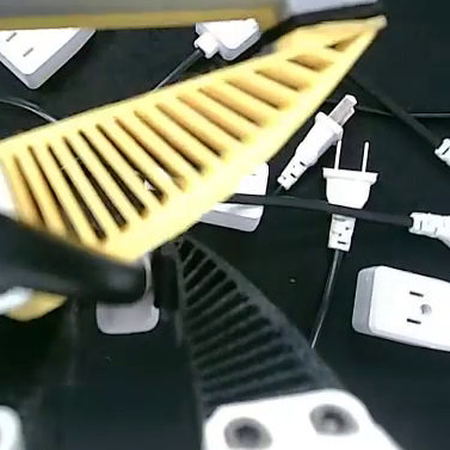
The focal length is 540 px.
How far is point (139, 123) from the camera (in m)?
0.07
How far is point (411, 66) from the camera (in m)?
0.29
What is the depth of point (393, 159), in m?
0.28
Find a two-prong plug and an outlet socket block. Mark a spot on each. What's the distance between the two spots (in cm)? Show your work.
Two-prong plug: pixel (343, 177), depth ≈ 26.1 cm
Outlet socket block: pixel (414, 308), depth ≈ 23.9 cm
Gap in the image plane ≈ 6.2 cm
Depth gap = 26.1 − 23.9 = 2.2 cm
Total distance = √(gap in the image plane² + depth gap²) = √(6.2² + 2.2²) = 6.6 cm
